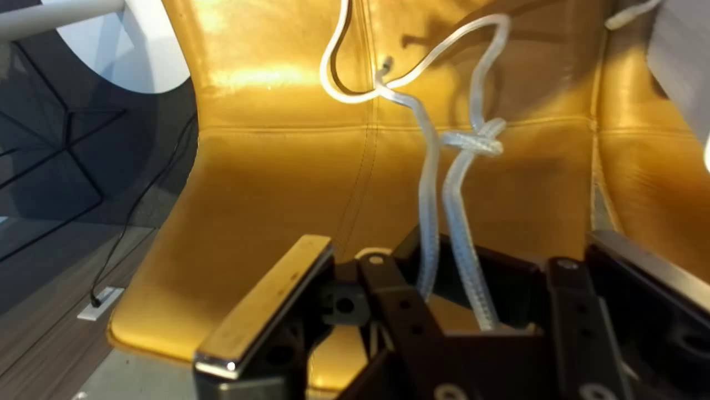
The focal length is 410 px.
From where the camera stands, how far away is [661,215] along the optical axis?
12.64 inches

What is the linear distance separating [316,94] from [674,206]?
1.125ft

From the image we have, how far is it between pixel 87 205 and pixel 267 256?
75.75 inches

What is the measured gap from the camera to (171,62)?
130.6cm

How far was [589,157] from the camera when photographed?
0.35 metres

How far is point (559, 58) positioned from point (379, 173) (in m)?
0.19

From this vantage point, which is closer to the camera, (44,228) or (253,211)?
(253,211)

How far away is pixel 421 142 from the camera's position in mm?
421

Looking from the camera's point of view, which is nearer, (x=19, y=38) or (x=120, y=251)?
(x=19, y=38)

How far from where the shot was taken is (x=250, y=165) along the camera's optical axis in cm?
45.6

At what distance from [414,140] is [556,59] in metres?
0.15

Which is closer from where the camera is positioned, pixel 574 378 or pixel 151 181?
pixel 574 378

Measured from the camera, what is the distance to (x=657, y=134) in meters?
0.35

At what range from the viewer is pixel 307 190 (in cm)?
41.8

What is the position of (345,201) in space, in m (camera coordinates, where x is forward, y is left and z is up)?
(0.397, 0.008, -0.001)

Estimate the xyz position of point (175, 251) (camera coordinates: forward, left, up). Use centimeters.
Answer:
(38.3, 16.8, -4.8)

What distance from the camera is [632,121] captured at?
35.3 cm
